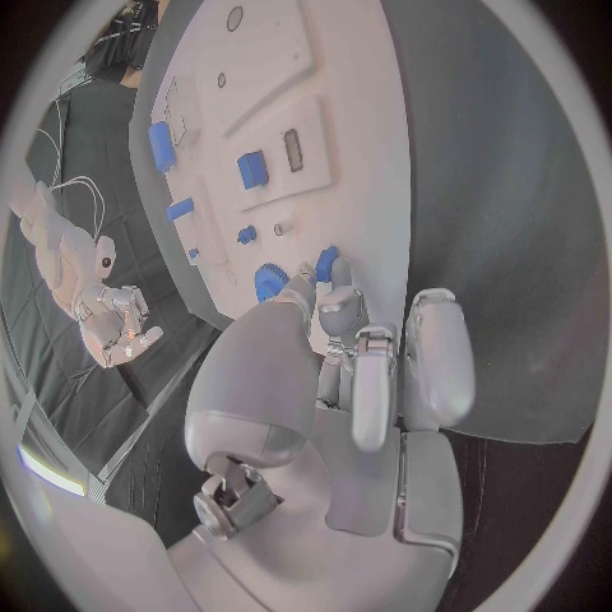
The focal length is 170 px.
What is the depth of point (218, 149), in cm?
14.4
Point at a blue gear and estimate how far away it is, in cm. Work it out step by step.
Pixel: (270, 279)
Edges: (256, 293), (281, 267)
Size in pixels = sqrt((281 - 256)^2 + (293 - 267)^2) = 36 px
Real size ≈ 4.2 cm
Depth = focal length * real size / size in pixels = 170 * 4.2 / 36 = 19.8 cm
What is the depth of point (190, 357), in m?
1.12
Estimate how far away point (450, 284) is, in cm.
10.0
